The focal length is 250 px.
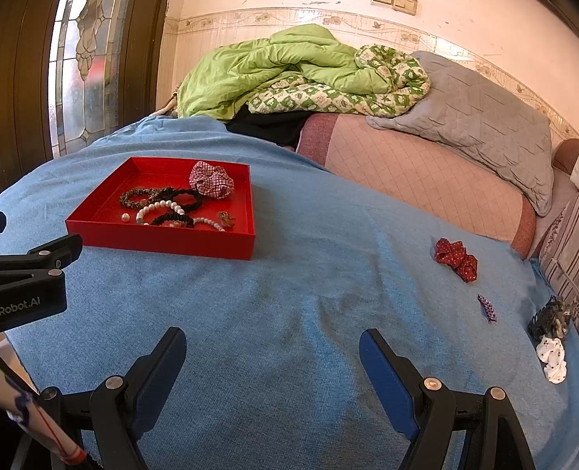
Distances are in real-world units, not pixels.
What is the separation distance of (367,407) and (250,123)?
805 millimetres

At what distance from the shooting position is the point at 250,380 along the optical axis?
16.5cm

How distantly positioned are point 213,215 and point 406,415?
1.120 feet

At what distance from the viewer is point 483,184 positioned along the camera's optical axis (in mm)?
566

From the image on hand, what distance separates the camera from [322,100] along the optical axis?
0.656 metres

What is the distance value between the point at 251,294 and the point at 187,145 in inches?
19.56

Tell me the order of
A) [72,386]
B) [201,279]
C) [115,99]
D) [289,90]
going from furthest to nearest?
1. [115,99]
2. [289,90]
3. [201,279]
4. [72,386]

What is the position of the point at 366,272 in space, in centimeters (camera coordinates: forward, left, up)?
(31.7, -10.0, -4.7)

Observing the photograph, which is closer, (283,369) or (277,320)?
(283,369)

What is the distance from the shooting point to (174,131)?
0.694 m

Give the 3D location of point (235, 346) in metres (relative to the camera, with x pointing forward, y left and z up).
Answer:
(0.188, 0.043, -0.090)

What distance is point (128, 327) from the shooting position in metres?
0.174

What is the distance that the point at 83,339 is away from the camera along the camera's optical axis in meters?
0.149

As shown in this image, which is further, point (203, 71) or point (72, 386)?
point (203, 71)

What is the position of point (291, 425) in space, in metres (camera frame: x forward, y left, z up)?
(0.138, -0.004, -0.130)

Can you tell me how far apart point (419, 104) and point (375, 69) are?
15.5cm

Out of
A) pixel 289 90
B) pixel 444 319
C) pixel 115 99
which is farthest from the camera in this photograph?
pixel 115 99

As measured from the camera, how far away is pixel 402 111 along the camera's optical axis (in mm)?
609

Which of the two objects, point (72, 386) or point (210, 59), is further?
point (210, 59)

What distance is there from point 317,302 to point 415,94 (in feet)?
2.134

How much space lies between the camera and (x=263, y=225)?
0.362m

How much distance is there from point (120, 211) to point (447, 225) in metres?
0.695

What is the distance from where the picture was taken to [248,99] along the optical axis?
0.751 meters
